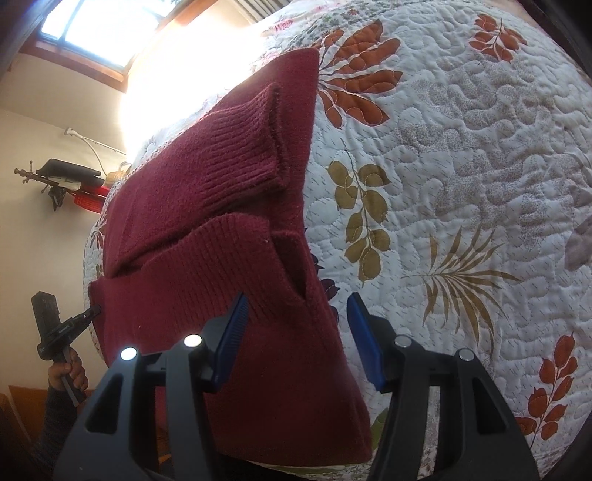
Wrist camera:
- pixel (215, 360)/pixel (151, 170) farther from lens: Pixel (151, 170).
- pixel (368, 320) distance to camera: 4 inches.
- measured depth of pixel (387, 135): 7 inches.
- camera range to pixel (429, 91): 5 inches.
